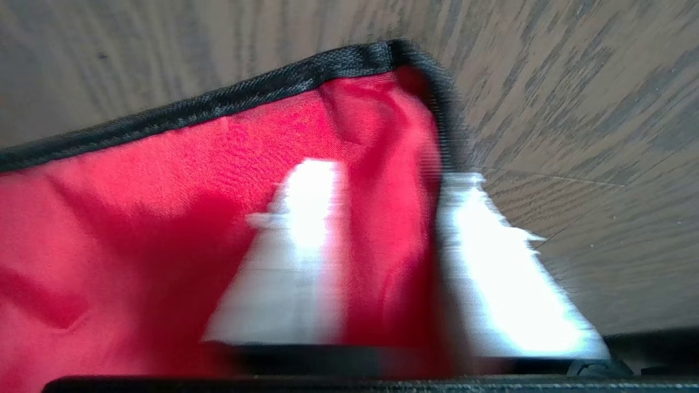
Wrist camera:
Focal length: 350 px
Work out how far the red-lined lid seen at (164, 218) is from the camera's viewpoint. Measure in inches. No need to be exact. 6 in
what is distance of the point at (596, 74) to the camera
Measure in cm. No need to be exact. 13 cm
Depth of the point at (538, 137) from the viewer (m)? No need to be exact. 0.16 m
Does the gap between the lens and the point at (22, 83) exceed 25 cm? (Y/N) N
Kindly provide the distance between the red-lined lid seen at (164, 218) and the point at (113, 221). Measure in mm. 24 mm
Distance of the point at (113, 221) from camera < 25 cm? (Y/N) Y
